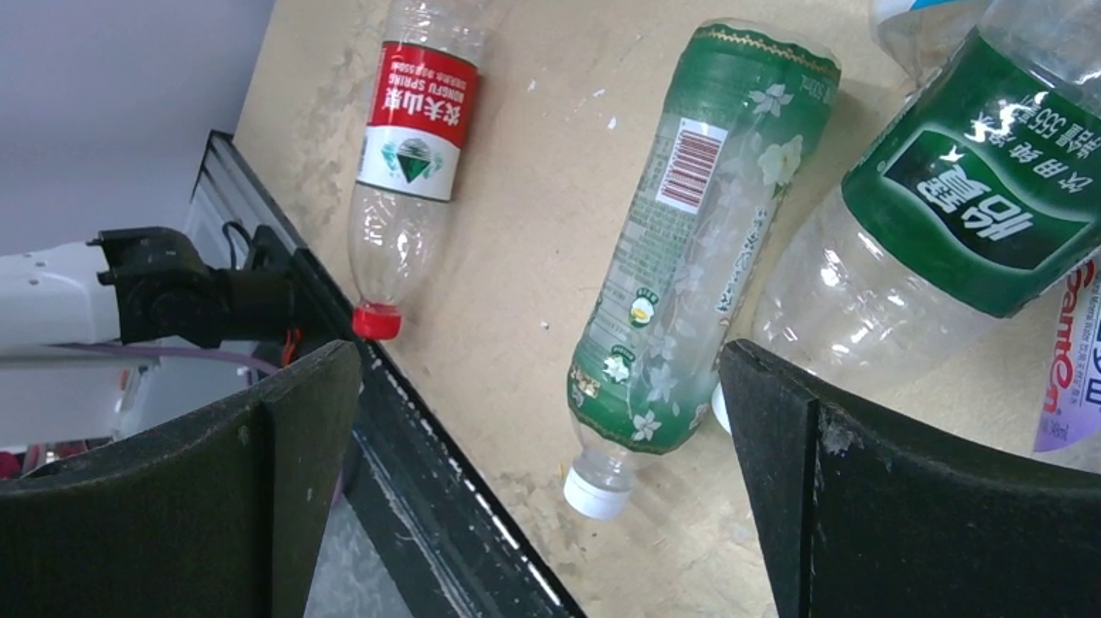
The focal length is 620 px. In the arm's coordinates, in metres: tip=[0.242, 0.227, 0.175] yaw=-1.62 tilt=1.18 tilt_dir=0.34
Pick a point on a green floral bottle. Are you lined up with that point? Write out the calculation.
Green floral bottle: pixel (752, 90)
Spot straight below the gripper: (792, 356)
Error right in the image ~ 0.015 m, ignoring height (the point only appears left of the landing spot because of the viewpoint)
Error up in the image ~ 0.097 m
Image right, in the arm's axes = (cos(yaw), sin(yaw)) = (cos(-1.62), sin(-1.62)) = (-0.049, -0.999)
Image up, in the arm's axes = (-sin(yaw), cos(yaw)) = (0.999, -0.049)
Move = error right * image right + error up * image up = 0.015 * (-0.049, -0.999) + 0.097 * (0.999, -0.049) = (0.096, -0.020) m
Goal = tip + move = (0.242, 0.227) + (0.096, -0.020) = (0.338, 0.207) m
Distance to move = sqrt(0.096**2 + (-0.020)**2) = 0.098 m
Lined up (within 0.02 m)? 0.098 >= 0.02, so no
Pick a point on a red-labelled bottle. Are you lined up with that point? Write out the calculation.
Red-labelled bottle: pixel (426, 82)
Spot straight below the gripper: (792, 356)
Error right in the image ~ -0.191 m
Error up in the image ~ 0.169 m
Image right, in the arm's axes = (cos(yaw), sin(yaw)) = (cos(-1.62), sin(-1.62)) = (-0.049, -0.999)
Image up, in the arm's axes = (-sin(yaw), cos(yaw)) = (0.999, -0.049)
Move = error right * image right + error up * image up = -0.191 * (-0.049, -0.999) + 0.169 * (0.999, -0.049) = (0.178, 0.183) m
Goal = tip + move = (0.242, 0.227) + (0.178, 0.183) = (0.420, 0.410) m
Distance to move = sqrt(0.178**2 + 0.183**2) = 0.255 m
Lined up (within 0.02 m)? 0.255 >= 0.02, so no
